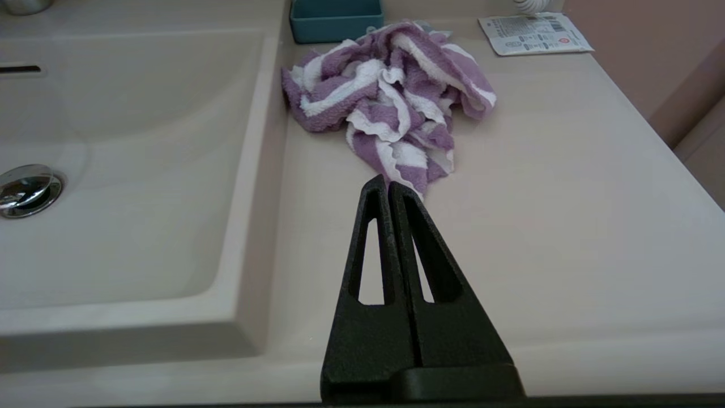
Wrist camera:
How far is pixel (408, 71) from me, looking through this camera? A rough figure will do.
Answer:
35 centimetres
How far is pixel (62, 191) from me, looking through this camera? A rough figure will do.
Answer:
41 centimetres
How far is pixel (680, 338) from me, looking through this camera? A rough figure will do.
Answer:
24 centimetres
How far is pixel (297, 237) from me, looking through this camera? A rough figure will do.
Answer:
31 centimetres
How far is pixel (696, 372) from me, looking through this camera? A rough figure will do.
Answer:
23 centimetres
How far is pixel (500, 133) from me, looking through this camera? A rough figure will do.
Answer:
37 centimetres
